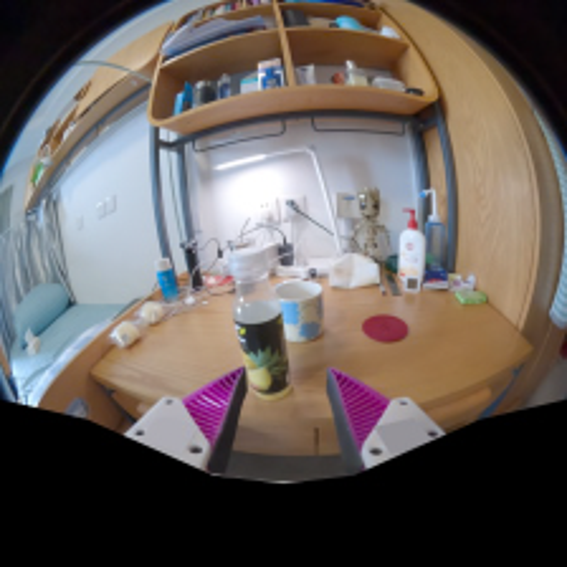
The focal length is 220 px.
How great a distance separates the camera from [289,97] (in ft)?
1.310

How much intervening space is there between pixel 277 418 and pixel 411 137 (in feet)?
2.837

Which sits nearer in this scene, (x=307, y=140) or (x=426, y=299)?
(x=426, y=299)

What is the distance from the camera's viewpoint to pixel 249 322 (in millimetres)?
208

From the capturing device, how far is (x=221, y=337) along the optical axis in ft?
1.297

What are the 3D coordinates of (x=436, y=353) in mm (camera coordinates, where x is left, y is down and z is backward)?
(-234, 110, -268)

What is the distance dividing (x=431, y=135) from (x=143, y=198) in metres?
1.156

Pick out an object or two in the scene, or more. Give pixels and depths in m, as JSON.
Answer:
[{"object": "wooden table", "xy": [153, 368], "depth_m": 0.312}, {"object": "magenta round coaster", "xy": [386, 327], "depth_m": 0.358}, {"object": "dark can", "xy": [261, 345], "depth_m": 0.215}, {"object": "red cap", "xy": [411, 224], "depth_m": 0.470}, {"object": "pale blue-grey cup", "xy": [302, 310], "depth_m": 0.331}]

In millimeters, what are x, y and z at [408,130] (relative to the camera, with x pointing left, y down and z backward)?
(-437, -536, -538)

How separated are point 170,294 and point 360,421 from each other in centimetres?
59.5

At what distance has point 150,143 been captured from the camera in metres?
0.476

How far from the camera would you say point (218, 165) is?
0.685 m

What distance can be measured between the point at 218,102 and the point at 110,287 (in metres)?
1.142

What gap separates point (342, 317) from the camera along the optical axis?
0.419 meters

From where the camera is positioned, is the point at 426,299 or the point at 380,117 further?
the point at 380,117

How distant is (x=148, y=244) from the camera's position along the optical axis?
0.859 meters

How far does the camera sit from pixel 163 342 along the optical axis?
1.273 ft

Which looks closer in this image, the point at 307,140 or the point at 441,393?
the point at 441,393
